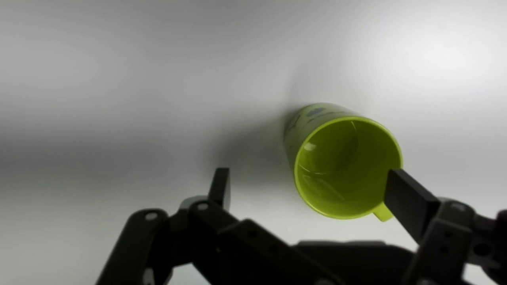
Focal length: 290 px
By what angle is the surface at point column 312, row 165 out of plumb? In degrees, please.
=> 88°
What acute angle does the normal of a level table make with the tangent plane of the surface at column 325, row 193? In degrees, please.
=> 3°
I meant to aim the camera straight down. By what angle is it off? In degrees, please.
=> 16°
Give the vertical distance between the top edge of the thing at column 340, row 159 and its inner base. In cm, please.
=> 9 centimeters
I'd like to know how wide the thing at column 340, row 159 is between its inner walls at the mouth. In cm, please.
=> 8 centimeters
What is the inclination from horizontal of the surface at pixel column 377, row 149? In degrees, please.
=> 85°
